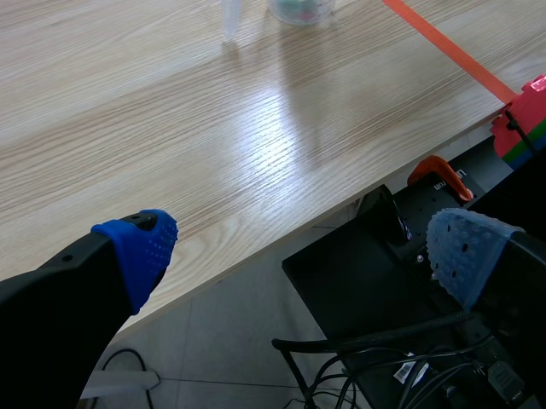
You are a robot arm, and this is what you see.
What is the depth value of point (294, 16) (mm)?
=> ~351 millimeters
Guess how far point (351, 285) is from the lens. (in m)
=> ~0.479 meters
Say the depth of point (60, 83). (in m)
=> ~0.324 meters
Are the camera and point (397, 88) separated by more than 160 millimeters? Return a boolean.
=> True
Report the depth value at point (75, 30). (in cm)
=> ~35.7 centimeters
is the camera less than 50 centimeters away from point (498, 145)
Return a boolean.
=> True
